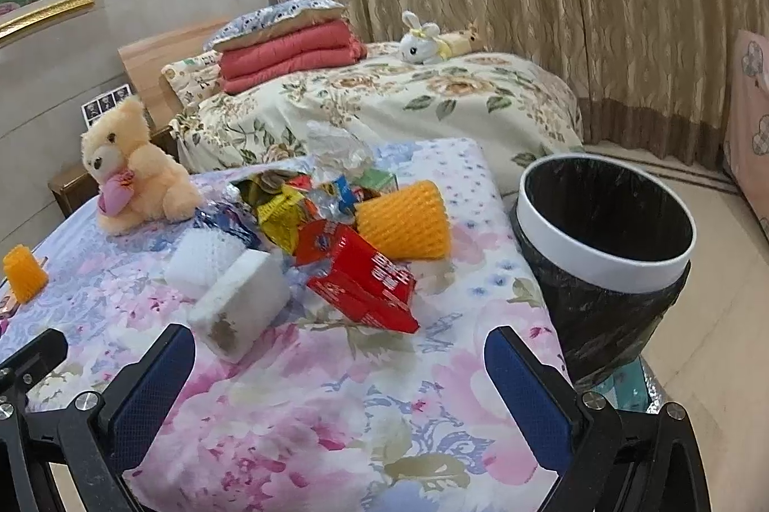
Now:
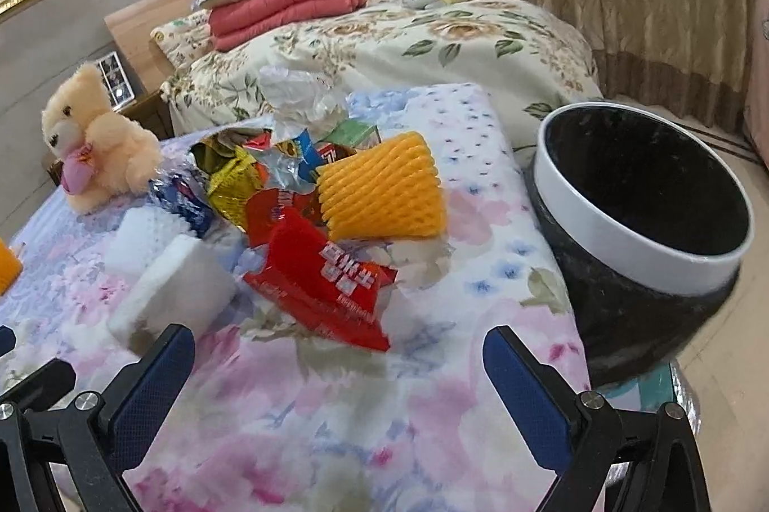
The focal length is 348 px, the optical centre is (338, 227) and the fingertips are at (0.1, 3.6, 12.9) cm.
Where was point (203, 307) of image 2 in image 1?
[268, 308]
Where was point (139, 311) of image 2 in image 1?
[222, 306]
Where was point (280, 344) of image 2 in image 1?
[334, 332]
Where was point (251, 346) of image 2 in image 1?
[310, 334]
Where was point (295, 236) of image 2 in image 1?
[354, 248]
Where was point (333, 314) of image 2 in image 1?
[380, 304]
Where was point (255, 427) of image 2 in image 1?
[317, 393]
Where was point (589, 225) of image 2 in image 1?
[558, 247]
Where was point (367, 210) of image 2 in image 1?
[393, 237]
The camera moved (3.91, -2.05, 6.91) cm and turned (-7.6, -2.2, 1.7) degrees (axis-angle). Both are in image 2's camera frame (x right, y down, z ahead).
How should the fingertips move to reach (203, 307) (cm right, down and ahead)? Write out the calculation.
In image 1: (268, 308)
Lens distortion: too large to triangulate
Depth by eye ≈ 19.4 cm
Right of the camera ≈ -8.1 cm
Down from the camera ≈ 4.8 cm
Offset = (right, down, depth) - fingertips = (-8.1, 4.8, 19.4) - (0.1, 3.6, 12.9) = (-8.2, 1.2, 6.5) cm
Is that point where the fingertips would close? no
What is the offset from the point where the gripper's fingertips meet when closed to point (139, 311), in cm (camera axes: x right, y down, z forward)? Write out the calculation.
In image 1: (222, 306)
Lens distortion: too large to triangulate
Depth by eye ≈ 16.3 cm
Right of the camera ≈ -10.8 cm
Down from the camera ≈ 4.6 cm
Offset = (right, down, depth) - fingertips = (-10.8, 4.6, 16.3) - (0.1, 3.6, 12.9) = (-10.9, 1.0, 3.4) cm
Is that point where the fingertips would close? no
